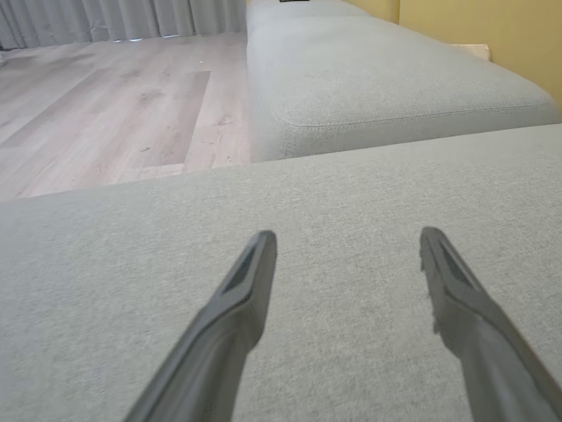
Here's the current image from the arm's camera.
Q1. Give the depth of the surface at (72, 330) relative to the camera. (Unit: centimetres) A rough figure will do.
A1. 23 cm

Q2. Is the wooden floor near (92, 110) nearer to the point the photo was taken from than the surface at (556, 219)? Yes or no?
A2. no

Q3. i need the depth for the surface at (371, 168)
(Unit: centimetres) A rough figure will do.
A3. 35 cm

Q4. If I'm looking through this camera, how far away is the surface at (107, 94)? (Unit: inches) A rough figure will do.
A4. 79 in

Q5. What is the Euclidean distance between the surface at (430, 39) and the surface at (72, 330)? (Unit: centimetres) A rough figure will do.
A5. 107 cm

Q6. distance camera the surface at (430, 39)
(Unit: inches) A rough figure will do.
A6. 38 in

